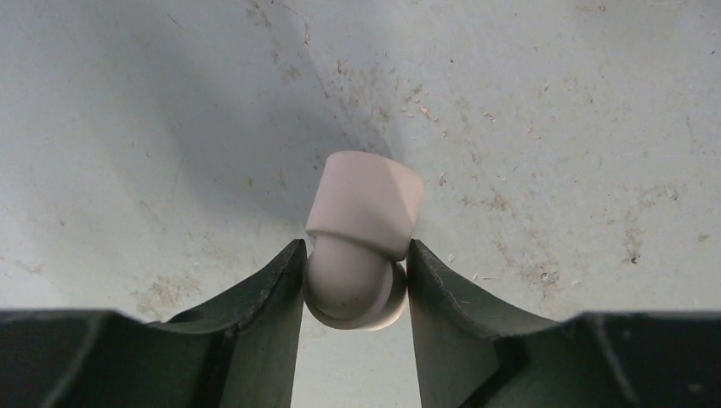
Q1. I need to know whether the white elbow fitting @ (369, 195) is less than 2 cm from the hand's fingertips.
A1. No

